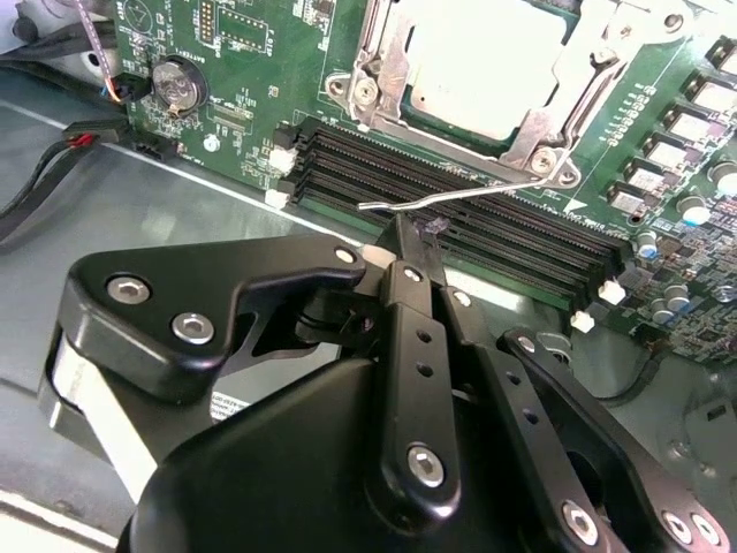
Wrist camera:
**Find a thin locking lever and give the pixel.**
x=489, y=189

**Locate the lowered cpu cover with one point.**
x=382, y=69

